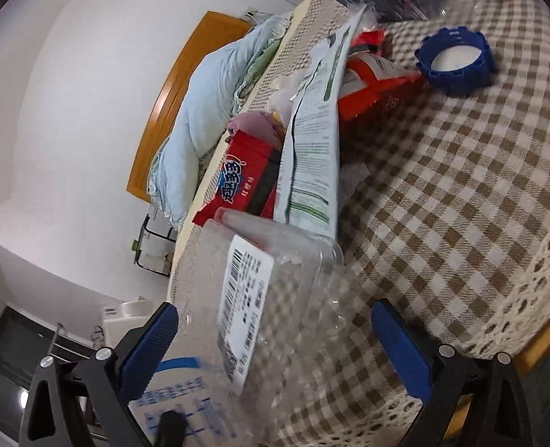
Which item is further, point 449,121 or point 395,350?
point 449,121

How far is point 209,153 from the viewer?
1381 mm

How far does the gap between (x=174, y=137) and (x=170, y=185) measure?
0.337 metres

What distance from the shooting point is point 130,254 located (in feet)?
6.593

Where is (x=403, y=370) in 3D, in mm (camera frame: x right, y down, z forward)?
(47, 53, 65)

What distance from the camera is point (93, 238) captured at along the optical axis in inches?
73.64

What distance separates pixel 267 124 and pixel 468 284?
0.220 m

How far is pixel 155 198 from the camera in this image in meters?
1.711

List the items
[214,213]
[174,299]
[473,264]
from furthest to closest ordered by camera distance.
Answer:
[174,299]
[214,213]
[473,264]

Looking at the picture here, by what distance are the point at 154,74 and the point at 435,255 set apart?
2.228m

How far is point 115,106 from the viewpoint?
1.567 meters

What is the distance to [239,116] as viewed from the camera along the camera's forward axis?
241mm

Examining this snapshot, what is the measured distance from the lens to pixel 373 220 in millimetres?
126

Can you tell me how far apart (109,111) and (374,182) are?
2327mm

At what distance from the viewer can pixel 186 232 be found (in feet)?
3.771

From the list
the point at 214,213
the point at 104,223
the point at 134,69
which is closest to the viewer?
the point at 214,213

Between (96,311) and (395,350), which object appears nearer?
(395,350)

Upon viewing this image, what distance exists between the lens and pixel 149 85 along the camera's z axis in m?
1.570

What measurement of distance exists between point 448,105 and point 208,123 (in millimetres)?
1218

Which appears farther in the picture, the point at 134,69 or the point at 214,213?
the point at 134,69

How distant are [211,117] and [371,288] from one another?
120.1cm

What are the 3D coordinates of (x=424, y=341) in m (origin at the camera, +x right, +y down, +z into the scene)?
(0.054, 0.041, 0.065)

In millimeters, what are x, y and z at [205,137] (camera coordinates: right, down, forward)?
(-385, -481, 1231)
